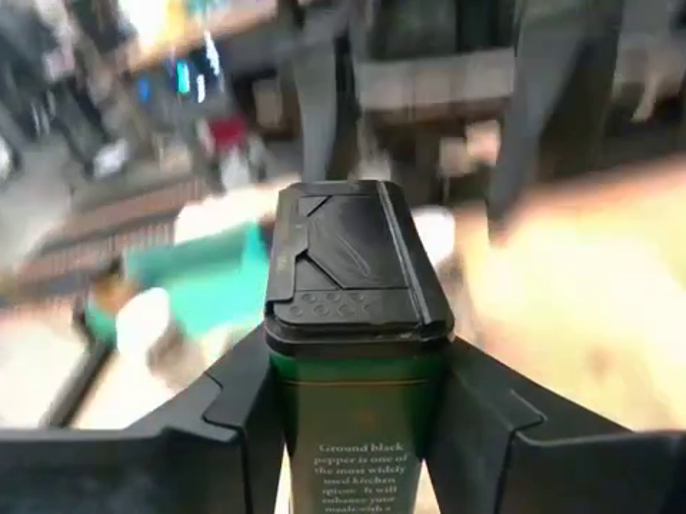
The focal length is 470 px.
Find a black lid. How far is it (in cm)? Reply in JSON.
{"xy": [356, 301], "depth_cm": 7.5}
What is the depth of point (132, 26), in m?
1.973
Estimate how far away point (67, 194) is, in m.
4.243
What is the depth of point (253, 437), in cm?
6.3
